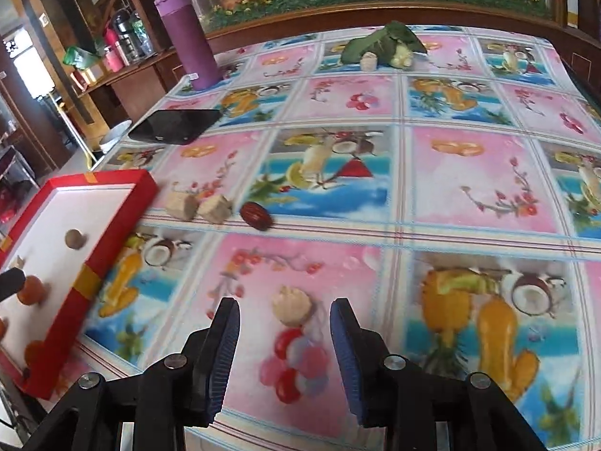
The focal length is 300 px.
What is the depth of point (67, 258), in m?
0.272
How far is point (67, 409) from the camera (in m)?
0.050
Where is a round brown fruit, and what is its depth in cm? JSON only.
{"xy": [255, 215], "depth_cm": 22.4}
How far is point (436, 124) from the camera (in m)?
0.261
